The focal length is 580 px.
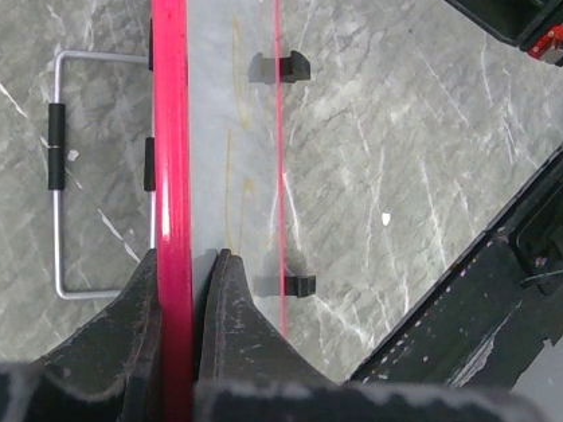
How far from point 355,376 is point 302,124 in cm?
19.5

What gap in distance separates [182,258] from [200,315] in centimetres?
1.3

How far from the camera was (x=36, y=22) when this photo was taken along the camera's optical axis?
338 mm

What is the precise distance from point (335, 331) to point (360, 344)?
0.087 ft

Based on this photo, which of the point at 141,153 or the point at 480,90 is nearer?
the point at 141,153

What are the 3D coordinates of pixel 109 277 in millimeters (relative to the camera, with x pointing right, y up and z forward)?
(-110, -42, 360)

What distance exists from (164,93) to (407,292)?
0.403 m

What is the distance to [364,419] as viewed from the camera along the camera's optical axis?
0.119ft

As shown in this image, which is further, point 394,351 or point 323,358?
point 394,351

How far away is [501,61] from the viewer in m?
0.529

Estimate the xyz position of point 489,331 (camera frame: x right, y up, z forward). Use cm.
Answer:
(17.5, -10.2, 51.6)

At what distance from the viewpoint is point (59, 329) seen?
345mm

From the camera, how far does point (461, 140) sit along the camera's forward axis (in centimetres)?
50.6

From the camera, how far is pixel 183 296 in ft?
0.328

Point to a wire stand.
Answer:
(57, 151)

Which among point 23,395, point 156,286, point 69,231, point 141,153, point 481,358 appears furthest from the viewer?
point 481,358

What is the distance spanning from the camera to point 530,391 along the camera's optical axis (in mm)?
541

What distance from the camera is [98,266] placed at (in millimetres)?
357
